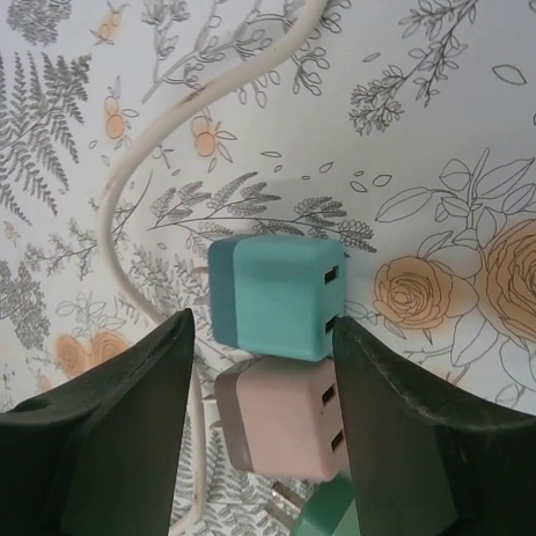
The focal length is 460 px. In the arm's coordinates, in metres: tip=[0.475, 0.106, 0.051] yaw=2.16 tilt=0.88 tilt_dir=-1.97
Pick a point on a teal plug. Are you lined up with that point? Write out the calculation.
Teal plug: at (278, 287)
Going straight down, the gripper lands at: (277, 318)
Offset right in the picture ≈ 0.001 m
Offset up in the picture ≈ 0.010 m
Picture right, in the arm's axes = (cos(yaw), sin(yaw)) = (cos(2.16), sin(2.16)) = (-0.556, 0.831)
Picture up, in the arm's axes = (-sin(yaw), cos(yaw)) = (-0.831, -0.556)
Move = offset right × picture right + offset up × picture up = 0.001 × (-0.556, 0.831) + 0.010 × (-0.831, -0.556) = (-0.009, -0.005) m
Target = tip + move = (0.475, 0.106) + (-0.009, -0.005) = (0.466, 0.101) m
Distance to move = √((-0.009)² + (-0.005)²) = 0.010 m
Lined up (within 0.02 m)? 0.010 < 0.02, so yes
